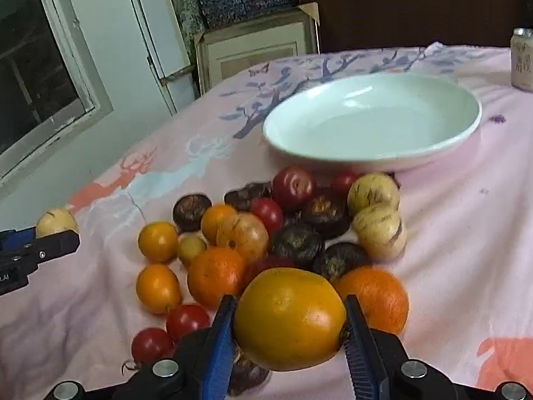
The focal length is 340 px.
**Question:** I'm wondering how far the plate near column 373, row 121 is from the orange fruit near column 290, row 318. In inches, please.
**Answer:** ~14.1 inches

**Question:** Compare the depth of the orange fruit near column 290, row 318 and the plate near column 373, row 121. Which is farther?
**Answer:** the plate

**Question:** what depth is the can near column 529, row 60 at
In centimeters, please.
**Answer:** ~37.2 centimeters

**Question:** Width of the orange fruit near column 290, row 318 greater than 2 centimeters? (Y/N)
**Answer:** Y

